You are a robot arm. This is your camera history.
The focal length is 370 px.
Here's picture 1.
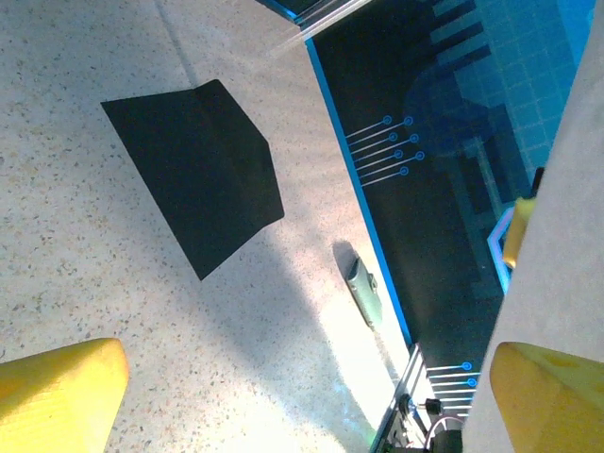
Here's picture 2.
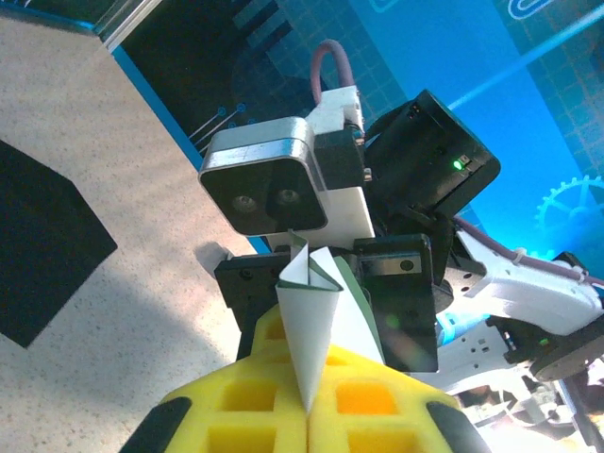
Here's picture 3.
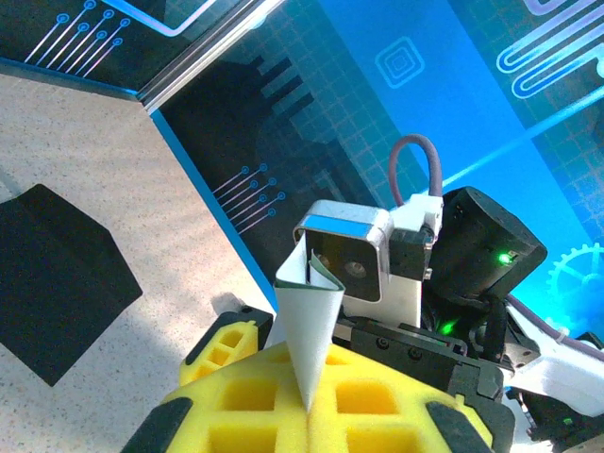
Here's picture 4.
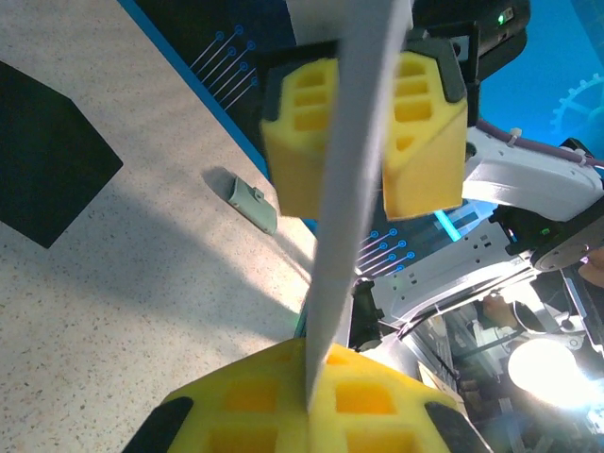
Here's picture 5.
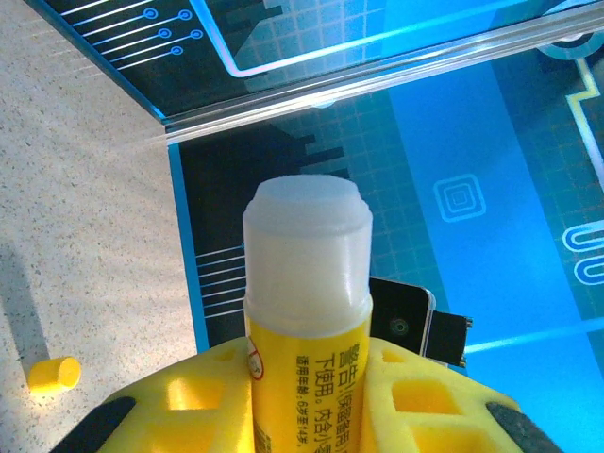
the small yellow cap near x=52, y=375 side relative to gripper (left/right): left
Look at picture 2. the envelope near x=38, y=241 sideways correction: left 28.3 centimeters
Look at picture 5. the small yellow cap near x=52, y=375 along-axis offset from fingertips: 12.4 centimeters
